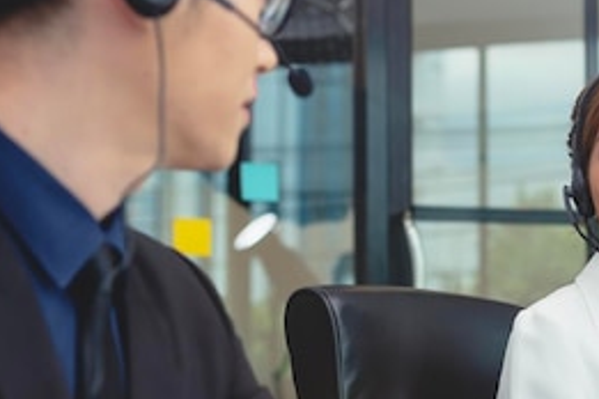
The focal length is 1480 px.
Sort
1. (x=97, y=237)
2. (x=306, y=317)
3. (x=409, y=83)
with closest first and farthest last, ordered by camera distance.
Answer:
(x=97, y=237) → (x=306, y=317) → (x=409, y=83)

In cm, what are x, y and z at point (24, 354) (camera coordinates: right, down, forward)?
(-17, 10, 95)

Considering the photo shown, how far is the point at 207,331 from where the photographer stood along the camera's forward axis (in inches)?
47.0

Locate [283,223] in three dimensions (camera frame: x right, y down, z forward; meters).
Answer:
(-0.04, 0.06, 3.66)

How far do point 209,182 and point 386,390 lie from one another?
2013mm

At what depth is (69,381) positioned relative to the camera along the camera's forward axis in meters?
1.01

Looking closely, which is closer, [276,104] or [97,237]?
[97,237]

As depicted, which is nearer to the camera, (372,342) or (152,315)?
(152,315)

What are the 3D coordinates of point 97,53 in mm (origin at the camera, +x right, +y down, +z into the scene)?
(-142, -103, 1066)

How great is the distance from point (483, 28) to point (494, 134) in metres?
0.26

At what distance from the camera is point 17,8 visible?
1069mm

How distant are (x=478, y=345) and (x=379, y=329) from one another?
0.53ft

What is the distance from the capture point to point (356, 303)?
166 cm

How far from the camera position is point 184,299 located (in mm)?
1192

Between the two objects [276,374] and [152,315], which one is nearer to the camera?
[152,315]

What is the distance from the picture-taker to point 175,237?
3.57 metres

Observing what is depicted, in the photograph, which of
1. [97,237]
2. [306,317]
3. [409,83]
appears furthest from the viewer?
[409,83]

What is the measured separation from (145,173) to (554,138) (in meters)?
2.66

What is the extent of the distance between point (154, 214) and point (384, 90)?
2.08ft

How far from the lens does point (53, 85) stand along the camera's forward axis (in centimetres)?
106

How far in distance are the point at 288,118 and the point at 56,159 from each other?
2.61 meters

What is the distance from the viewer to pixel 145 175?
1.10 metres

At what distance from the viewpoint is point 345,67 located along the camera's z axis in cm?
355
